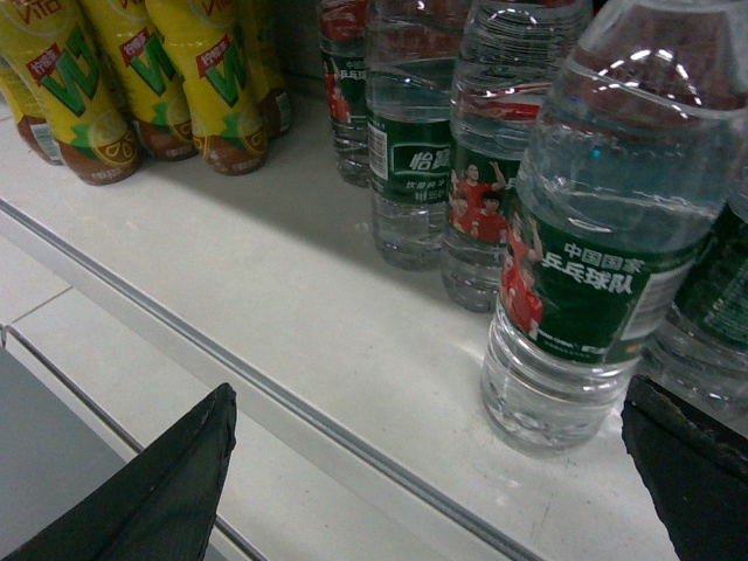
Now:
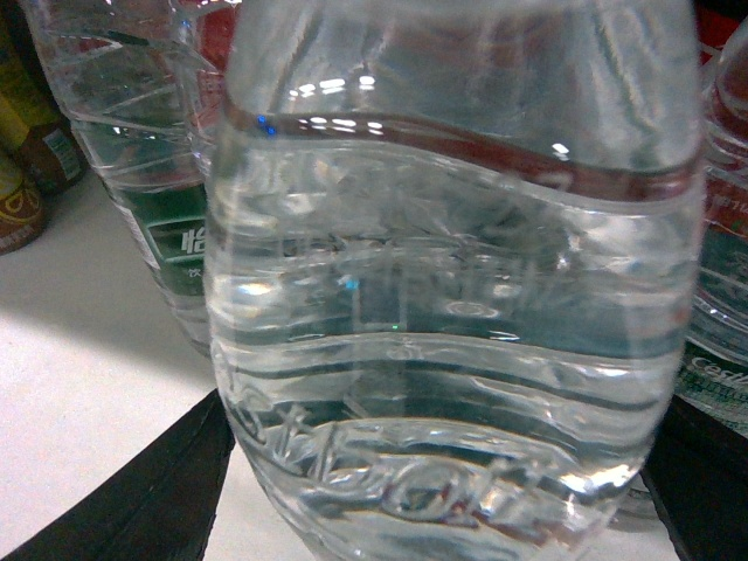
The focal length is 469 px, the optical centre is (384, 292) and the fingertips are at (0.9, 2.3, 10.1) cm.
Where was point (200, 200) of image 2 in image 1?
[435, 133]
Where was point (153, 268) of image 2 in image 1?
[382, 179]
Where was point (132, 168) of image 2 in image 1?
[400, 106]
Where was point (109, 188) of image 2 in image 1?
[377, 119]
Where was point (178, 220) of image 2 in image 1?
[415, 144]
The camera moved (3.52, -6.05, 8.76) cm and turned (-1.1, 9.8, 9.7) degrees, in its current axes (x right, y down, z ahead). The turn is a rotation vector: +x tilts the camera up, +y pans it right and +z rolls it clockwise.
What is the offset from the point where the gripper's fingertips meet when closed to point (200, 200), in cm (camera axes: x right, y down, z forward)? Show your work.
Match in image 1: (435, 133)
Lens distortion: small
Corrected for the turn = (435, 133) rotated by (1.1, -9.8, -9.7) degrees = (326, 123)
Shift in x = 326 - 200 = 126 px
Pixels from centre = 326 - 384 = -58 px
Depth = (focal length * move right - pixels from centre * move ahead) / shift = (469 * 3.52 - (-58) * 8.76) / 126 = (1650.88 - (-508.08)) / 126 = 2158.96 / 126 = 17.1 cm
Right of the camera = (x - centre x) * depth / focal length = (200 - 384) * 17.1 / 469 = -6.7 cm
Down from the camera = (y - centre y) * depth / focal length = (200 - 292) * 17.1 / 469 = -3.4 cm
Offset = (right, down, depth) - fingertips = (-6.7, -3.4, 17.1) - (0.9, 2.3, 10.1) = (-7.6, -5.7, 7.0) cm
Between the fingers? no
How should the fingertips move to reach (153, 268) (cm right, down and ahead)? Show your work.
Match in image 1: (382, 179)
Lens distortion: small
Corrected for the turn = (382, 179) rotated by (1.1, -9.8, -9.7) degrees = (281, 176)
Shift in x = 281 - 153 = 128 px
Pixels from centre = 281 - 384 = -103 px
Depth = (focal length * move right - pixels from centre * move ahead) / shift = (469 * 3.52 - (-103) * 8.76) / 128 = (1650.88 - (-902.28)) / 128 = 2553.16 / 128 = 19.9 cm
Right of the camera = (x - centre x) * depth / focal length = (153 - 384) * 19.9 / 469 = -9.8 cm
Down from the camera = (y - centre y) * depth / focal length = (268 - 292) * 19.9 / 469 = -1.0 cm
Offset = (right, down, depth) - fingertips = (-9.8, -1.0, 19.9) - (0.9, 2.3, 10.1) = (-10.7, -3.3, 9.8) cm
Between the fingers? no
